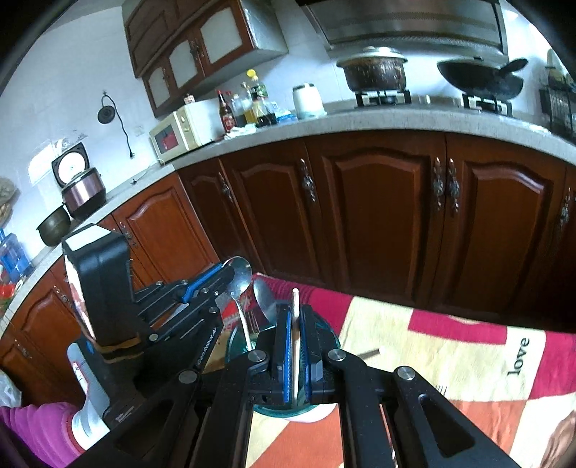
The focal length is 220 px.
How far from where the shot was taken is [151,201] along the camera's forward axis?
0.95 metres

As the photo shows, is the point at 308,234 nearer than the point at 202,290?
No

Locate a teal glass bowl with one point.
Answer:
(275, 412)

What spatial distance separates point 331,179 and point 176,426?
677 millimetres

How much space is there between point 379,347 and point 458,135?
1.630ft

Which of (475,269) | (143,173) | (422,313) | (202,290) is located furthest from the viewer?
(143,173)

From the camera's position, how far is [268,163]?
2.351ft

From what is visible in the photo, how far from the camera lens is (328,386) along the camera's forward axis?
6.8 centimetres

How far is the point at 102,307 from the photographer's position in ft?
0.23

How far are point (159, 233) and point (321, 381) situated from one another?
1192mm

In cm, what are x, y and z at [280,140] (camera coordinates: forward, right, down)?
(63.3, -3.1, -36.2)

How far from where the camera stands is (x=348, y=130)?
50.6 centimetres

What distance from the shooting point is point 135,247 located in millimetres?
915

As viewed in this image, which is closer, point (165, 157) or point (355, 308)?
point (355, 308)

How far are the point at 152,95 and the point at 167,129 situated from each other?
474mm

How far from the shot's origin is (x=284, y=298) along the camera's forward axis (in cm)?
38.2

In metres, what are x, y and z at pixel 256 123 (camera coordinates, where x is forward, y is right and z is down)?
(0.901, -0.160, -0.623)

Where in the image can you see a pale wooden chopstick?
(295, 324)

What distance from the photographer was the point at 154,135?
117.3 cm
